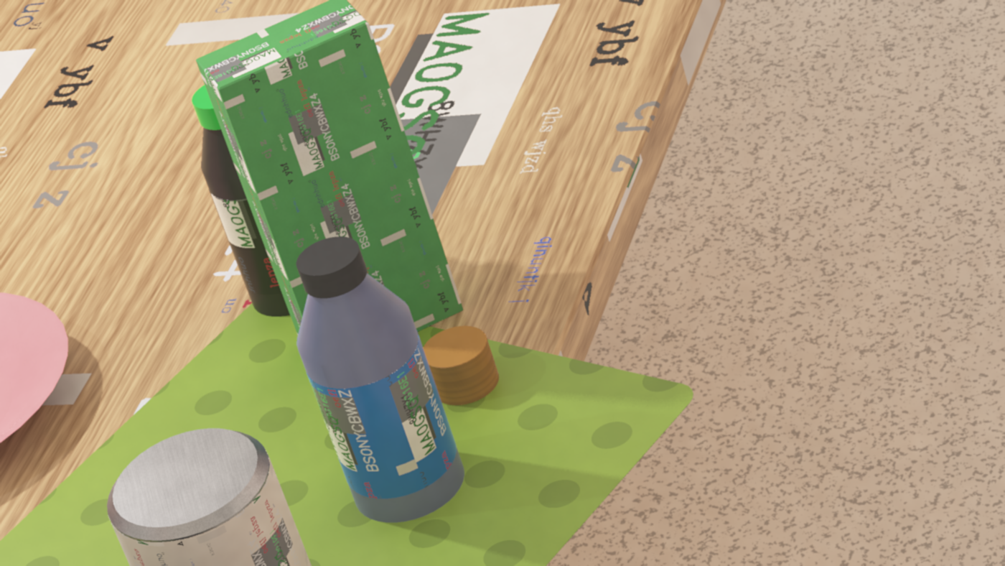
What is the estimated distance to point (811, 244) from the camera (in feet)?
8.497

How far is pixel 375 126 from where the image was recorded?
1453 millimetres

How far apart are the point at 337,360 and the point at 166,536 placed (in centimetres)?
13.5

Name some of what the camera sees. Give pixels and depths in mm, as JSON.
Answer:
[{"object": "box", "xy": [328, 155], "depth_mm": 1450}]

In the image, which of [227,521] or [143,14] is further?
[143,14]

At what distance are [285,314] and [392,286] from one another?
88mm

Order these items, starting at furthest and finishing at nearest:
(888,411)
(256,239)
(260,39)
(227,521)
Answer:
(888,411)
(256,239)
(260,39)
(227,521)

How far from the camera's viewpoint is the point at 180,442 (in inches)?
51.11

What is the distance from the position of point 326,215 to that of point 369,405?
0.146 metres

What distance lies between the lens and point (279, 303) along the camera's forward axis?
155.8cm

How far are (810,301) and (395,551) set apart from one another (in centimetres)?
119.3

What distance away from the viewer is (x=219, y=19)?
6.110ft

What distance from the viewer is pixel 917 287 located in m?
2.498

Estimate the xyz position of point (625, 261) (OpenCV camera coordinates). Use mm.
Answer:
(111, -20, 2644)

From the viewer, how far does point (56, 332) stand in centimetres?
156.8

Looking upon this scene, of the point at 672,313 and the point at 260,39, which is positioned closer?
the point at 260,39

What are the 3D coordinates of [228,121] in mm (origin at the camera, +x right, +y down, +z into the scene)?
(-133, -78, 1428)

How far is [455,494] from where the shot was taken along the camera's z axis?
1.399 metres
